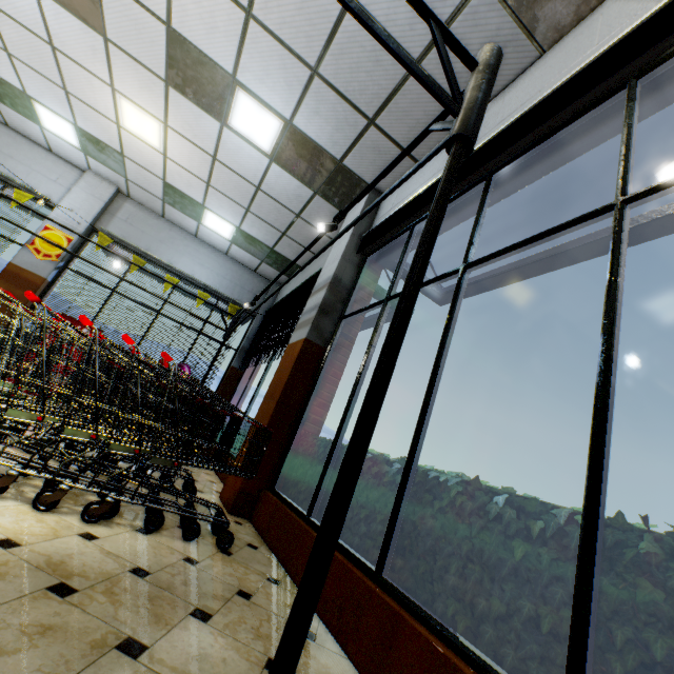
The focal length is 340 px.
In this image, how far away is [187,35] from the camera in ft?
14.1

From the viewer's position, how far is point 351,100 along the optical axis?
4281mm

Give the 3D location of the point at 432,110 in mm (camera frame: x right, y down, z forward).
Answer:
(1139, -2712, 4027)

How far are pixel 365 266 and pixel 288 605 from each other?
4066mm

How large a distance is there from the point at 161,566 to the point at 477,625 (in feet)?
5.74

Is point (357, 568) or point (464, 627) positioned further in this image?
point (357, 568)

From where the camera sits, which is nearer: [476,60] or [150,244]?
[476,60]

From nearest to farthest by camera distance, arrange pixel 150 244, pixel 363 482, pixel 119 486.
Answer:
pixel 119 486
pixel 363 482
pixel 150 244

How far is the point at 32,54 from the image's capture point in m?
5.50

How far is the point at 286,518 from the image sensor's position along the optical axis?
10.2ft

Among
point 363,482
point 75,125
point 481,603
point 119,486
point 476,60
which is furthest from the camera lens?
point 75,125

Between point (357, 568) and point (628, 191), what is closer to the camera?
point (628, 191)

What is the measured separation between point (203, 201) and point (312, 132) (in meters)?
3.71

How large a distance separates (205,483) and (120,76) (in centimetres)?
636

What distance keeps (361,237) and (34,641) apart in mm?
4958

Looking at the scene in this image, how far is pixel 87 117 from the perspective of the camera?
6.40 metres

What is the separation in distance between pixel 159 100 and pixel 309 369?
4.99 metres

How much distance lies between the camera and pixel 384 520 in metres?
2.38

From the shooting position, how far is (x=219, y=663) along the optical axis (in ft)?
4.56

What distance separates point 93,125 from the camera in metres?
6.57

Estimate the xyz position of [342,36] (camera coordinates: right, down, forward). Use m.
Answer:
(0.06, -3.28, 3.68)

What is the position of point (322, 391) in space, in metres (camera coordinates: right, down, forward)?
(-0.19, 0.72, 4.47)

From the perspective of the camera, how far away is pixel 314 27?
3705 millimetres
